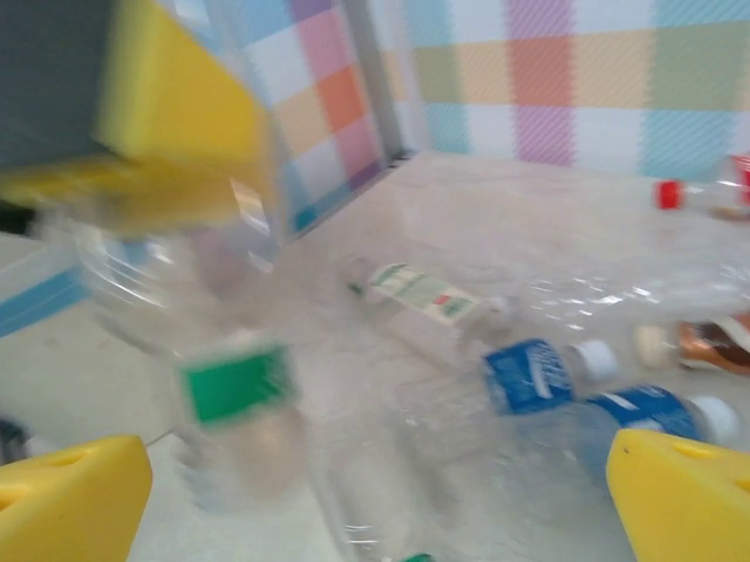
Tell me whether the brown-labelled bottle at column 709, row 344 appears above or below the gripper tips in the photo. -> above
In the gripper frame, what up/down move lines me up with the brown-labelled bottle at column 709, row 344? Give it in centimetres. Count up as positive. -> -11.2
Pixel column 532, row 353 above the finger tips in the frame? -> yes
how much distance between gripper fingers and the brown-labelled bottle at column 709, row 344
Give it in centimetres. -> 33.7
